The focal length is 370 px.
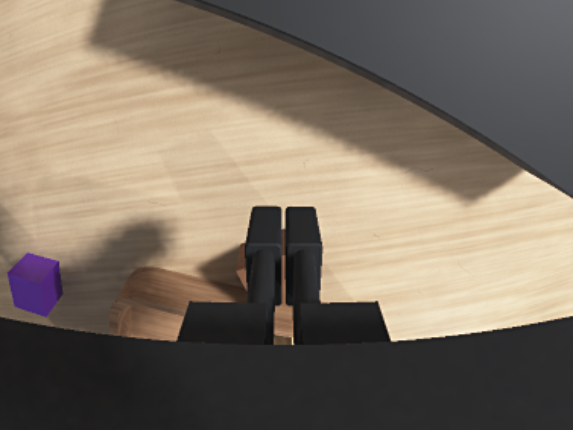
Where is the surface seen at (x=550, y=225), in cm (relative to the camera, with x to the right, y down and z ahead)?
(17.4, 0.8, 20.1)

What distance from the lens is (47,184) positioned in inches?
6.92

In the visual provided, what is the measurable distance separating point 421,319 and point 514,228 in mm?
83

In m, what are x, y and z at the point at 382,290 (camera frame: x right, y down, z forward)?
(0.057, 0.045, 0.212)

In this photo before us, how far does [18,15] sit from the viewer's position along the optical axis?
0.448 feet

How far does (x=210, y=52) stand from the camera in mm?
154

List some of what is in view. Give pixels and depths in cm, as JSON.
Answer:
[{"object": "block", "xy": [35, 284], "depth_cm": 17.4}]

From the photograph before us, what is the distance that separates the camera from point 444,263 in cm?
20.7

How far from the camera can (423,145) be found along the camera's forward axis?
0.578 ft

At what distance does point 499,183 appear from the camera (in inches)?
7.35

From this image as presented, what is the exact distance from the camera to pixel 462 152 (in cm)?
17.8

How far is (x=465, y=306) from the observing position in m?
0.22
